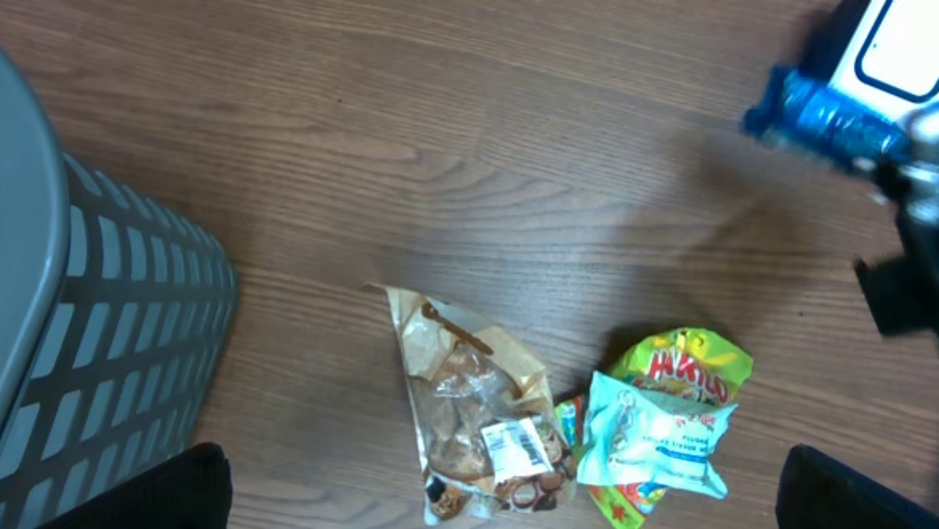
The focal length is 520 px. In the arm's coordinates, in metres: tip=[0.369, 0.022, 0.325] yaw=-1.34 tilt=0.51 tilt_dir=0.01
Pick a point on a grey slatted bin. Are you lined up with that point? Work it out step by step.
Grey slatted bin: pixel (108, 278)
Where the gripper would land: (448, 349)
Offset right in the image ≈ -0.144 m
Offset up in the image ≈ 0.042 m
Image right, in the arm's axes = (cos(yaw), sin(yaw)) = (cos(-1.34), sin(-1.34)) = (0.229, -0.973)
Image up, in the arm's axes = (-sin(yaw), cos(yaw)) = (0.973, 0.229)
Move = offset right × image right + offset up × image up = -0.144 × (0.229, -0.973) + 0.042 × (0.973, 0.229) = (0.008, 0.150) m
Target = tip + move = (0.369, 0.022) + (0.008, 0.150) = (0.377, 0.172) m
Distance to move = √(0.008² + 0.150²) = 0.150 m
Lined up (within 0.02 m)? 0.150 ≥ 0.02, so no
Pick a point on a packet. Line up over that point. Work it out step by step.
Packet: pixel (492, 448)
Where the gripper would land: (448, 349)
Offset right in the image ≈ 0.033 m
Offset up in the image ≈ -0.073 m
Image right, in the arm's axes = (cos(yaw), sin(yaw)) = (cos(-1.34), sin(-1.34)) = (0.229, -0.973)
Image up, in the arm's axes = (-sin(yaw), cos(yaw)) = (0.973, 0.229)
Move = offset right × image right + offset up × image up = 0.033 × (0.229, -0.973) + (-0.073) × (0.973, 0.229) = (-0.063, -0.049) m
Target = tip + move = (0.369, 0.022) + (-0.063, -0.049) = (0.306, -0.027) m
Distance to move = √((-0.063)² + (-0.049)²) = 0.080 m
Lined up before the move (within 0.02 m)? 0.080 ≥ 0.02, so no
